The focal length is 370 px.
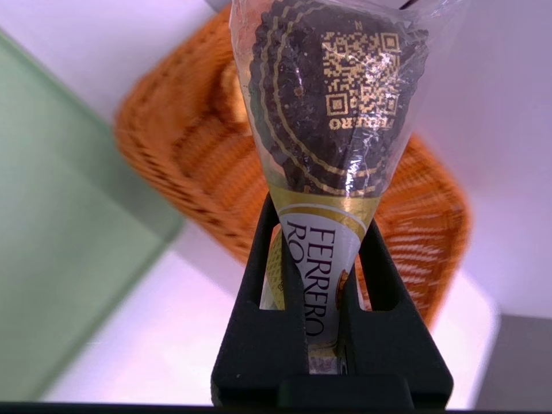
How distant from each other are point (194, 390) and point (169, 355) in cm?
3.5

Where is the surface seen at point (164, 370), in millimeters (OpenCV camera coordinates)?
(-88, 128, 291)

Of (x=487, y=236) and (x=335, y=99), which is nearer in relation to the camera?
(x=335, y=99)

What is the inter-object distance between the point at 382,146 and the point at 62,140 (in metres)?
0.279

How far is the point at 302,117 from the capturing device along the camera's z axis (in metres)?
0.075

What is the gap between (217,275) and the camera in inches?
12.75

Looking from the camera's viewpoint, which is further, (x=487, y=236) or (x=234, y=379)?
(x=487, y=236)

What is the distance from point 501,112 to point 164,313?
0.977 ft

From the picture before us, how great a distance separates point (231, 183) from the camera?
32.9 cm

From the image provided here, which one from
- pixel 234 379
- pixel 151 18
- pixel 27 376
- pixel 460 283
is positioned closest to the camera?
pixel 234 379

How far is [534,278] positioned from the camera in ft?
1.238

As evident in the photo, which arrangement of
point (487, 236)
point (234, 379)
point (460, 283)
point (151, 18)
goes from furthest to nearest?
point (460, 283), point (487, 236), point (151, 18), point (234, 379)

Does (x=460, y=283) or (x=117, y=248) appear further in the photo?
(x=460, y=283)

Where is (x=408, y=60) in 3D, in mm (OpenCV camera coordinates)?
(26, -29, 73)

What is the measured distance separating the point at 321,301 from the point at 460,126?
0.264 metres

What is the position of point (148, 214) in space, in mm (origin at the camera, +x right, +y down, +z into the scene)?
(-103, 6, 303)

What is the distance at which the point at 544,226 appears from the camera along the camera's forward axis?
32.1 cm

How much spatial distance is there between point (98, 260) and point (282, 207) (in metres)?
0.242

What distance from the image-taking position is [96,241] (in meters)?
0.282

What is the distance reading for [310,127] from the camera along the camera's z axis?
7.5 centimetres

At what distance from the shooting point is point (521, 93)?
25.1cm

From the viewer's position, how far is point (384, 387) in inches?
2.40

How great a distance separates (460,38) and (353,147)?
225mm
